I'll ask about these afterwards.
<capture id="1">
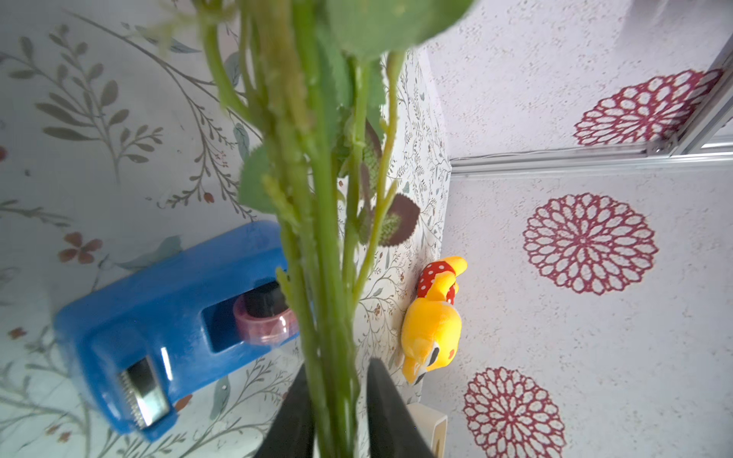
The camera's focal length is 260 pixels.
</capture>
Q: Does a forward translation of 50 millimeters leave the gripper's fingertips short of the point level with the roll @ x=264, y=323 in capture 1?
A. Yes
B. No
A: B
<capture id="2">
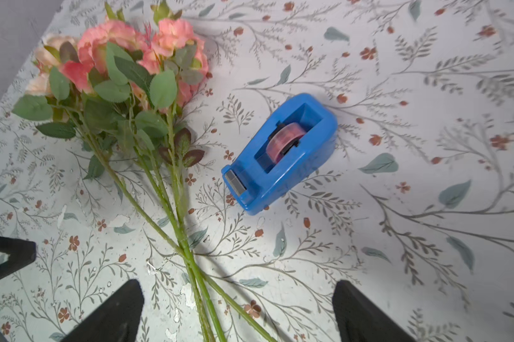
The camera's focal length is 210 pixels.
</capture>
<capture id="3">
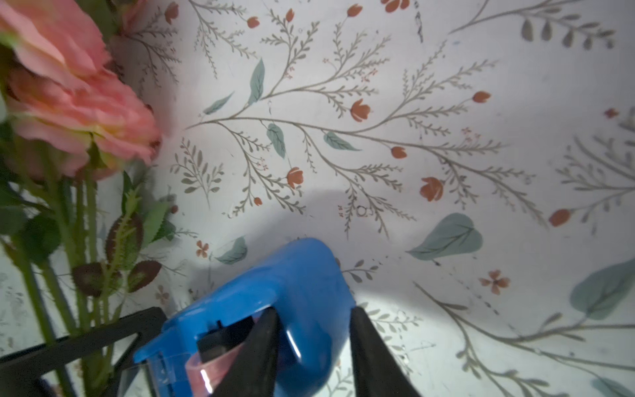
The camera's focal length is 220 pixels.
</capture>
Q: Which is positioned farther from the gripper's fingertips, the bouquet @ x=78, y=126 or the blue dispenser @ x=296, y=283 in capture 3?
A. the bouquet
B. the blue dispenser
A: A
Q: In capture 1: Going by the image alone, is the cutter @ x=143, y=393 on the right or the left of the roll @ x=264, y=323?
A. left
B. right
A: A
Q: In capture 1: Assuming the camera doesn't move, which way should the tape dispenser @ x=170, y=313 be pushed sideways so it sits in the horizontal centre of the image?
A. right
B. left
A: A
